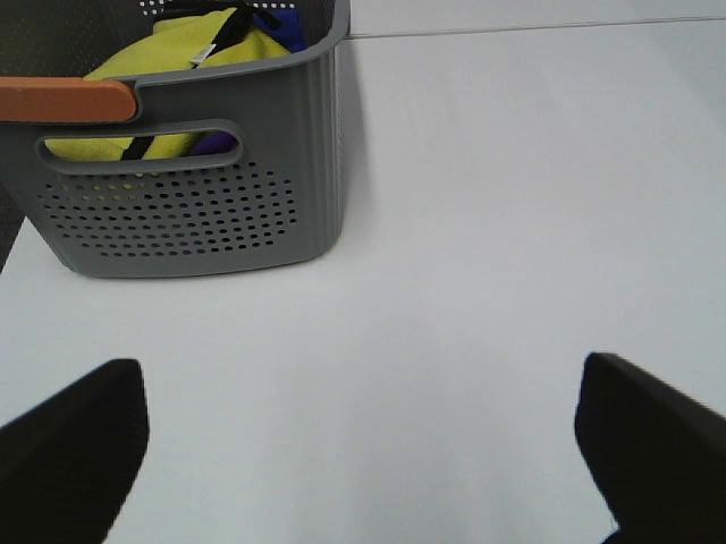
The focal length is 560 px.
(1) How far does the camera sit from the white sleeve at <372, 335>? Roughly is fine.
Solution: can't see any white sleeve
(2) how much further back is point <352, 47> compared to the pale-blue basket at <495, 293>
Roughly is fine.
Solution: not visible
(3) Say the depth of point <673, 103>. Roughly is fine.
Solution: 555 millimeters
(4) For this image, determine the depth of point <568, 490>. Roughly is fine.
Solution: 330 millimeters
